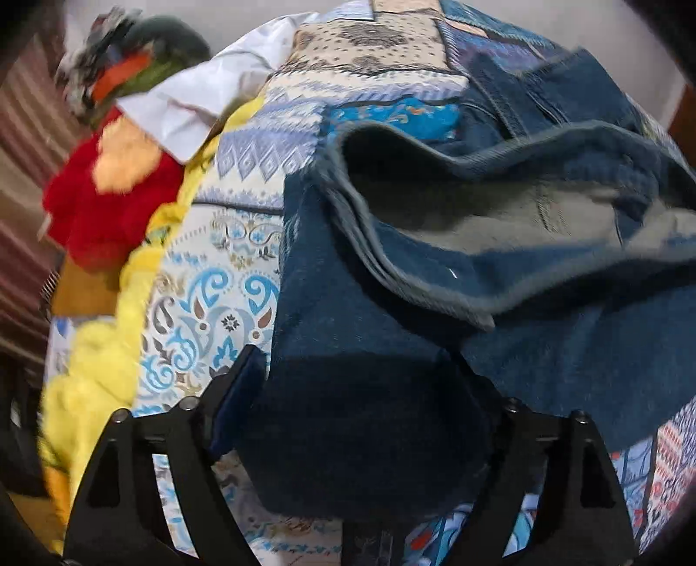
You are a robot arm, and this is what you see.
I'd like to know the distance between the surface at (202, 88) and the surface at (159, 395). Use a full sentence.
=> The surface at (202, 88) and the surface at (159, 395) are 38.9 centimetres apart.
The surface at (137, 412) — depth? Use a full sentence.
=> The distance between the lens and the surface at (137, 412) is 8.5 centimetres.
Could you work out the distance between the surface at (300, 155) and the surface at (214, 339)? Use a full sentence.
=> Going straight from the surface at (300, 155) to the surface at (214, 339) covers 13.8 centimetres.
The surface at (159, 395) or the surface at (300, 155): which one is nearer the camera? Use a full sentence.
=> Looking at the surface at (159, 395) and the surface at (300, 155), the camera sits closer to the surface at (159, 395).
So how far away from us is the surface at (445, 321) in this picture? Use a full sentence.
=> The estimated depth of the surface at (445, 321) from the camera is 10.2 centimetres.
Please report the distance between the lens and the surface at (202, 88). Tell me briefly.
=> The scene depth at the surface at (202, 88) is 26.4 centimetres.
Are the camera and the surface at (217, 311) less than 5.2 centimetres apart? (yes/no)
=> no
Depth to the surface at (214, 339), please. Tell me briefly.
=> The surface at (214, 339) sits 10.9 centimetres from the camera.
